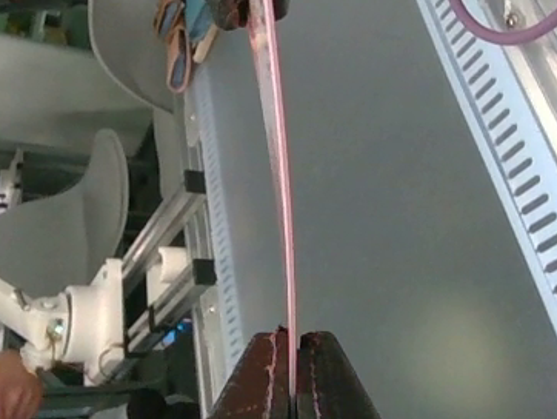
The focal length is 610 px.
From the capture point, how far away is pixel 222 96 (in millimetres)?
707

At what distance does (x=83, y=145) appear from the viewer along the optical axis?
3.509m

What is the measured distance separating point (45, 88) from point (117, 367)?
2691 millimetres

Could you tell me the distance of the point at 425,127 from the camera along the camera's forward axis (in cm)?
39.4

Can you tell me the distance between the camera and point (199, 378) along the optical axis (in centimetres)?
70.8

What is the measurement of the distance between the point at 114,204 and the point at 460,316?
1057 mm

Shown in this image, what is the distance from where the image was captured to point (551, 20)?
11.85 inches

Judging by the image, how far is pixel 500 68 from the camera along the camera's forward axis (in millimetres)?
338

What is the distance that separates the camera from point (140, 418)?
102.1 centimetres

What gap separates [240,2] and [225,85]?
2.021 ft

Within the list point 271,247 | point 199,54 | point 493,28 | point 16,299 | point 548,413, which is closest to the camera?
point 548,413

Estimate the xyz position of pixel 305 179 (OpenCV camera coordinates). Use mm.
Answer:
(23, -27, 526)

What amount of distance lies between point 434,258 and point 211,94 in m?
0.437

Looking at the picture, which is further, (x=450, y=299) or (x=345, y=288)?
(x=345, y=288)

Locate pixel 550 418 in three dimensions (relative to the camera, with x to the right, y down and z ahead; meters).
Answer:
(0.132, 0.101, 0.302)

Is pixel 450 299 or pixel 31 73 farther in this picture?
pixel 31 73

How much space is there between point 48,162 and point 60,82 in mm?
522

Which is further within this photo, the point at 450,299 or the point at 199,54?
the point at 199,54

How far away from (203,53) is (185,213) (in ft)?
0.664

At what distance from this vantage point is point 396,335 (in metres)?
0.407

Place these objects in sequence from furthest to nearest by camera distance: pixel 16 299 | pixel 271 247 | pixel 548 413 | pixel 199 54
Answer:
pixel 16 299, pixel 199 54, pixel 271 247, pixel 548 413

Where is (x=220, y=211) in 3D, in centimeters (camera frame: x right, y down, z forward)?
(-6.4, 0.1, 68.4)

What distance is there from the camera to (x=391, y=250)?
418mm
